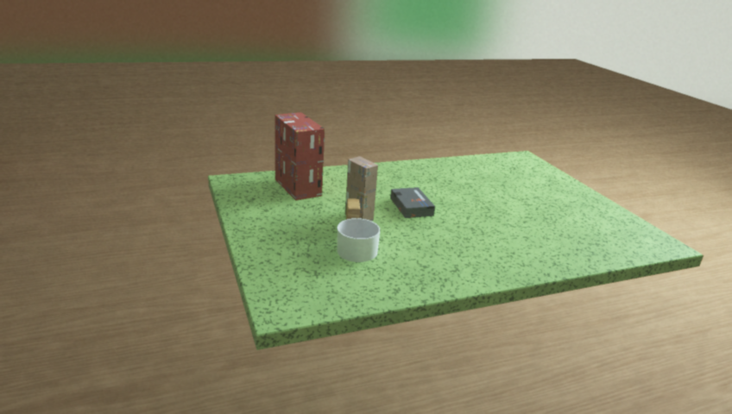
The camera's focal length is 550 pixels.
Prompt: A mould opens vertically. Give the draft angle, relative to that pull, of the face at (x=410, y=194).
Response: 90°.

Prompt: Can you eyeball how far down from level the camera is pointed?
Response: 26°.

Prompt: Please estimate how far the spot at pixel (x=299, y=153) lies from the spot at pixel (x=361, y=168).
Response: 0.159 metres.

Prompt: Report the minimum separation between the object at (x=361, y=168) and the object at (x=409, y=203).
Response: 0.071 metres.

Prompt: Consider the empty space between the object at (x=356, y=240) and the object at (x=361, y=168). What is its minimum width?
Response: 0.070 metres.

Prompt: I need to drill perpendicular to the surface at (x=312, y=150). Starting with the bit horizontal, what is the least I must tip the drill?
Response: 0°.

